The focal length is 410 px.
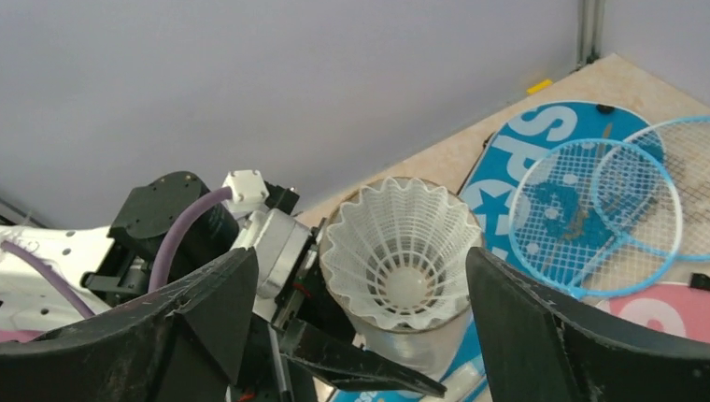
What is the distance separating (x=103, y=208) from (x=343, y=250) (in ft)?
2.225

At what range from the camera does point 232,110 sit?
0.647 meters

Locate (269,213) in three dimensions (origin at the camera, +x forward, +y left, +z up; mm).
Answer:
(216, 45, -7)

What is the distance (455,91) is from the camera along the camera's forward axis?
74.9cm

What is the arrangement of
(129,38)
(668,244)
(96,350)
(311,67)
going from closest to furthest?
(96,350)
(668,244)
(129,38)
(311,67)

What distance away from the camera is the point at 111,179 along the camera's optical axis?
667 mm

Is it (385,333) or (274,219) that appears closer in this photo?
(385,333)

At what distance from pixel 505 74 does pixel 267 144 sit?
18.26 inches

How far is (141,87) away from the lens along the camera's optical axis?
0.582m

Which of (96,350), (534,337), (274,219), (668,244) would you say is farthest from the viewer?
(668,244)

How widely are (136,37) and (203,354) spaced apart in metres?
0.561

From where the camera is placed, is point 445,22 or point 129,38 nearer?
point 129,38

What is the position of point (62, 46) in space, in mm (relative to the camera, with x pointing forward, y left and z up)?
(519, 371, 196)

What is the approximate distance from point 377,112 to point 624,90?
42.0 centimetres

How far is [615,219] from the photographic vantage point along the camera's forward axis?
1.689 feet

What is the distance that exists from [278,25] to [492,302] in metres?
0.560

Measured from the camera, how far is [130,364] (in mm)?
72

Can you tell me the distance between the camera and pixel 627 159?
553 millimetres

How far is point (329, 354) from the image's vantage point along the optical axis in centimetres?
24.6

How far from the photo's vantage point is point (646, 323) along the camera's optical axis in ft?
1.401

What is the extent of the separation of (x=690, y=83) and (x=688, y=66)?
0.091 ft

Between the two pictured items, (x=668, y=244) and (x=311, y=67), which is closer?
(x=668, y=244)

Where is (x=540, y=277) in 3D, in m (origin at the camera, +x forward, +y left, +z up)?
(0.504, -0.236, -0.097)
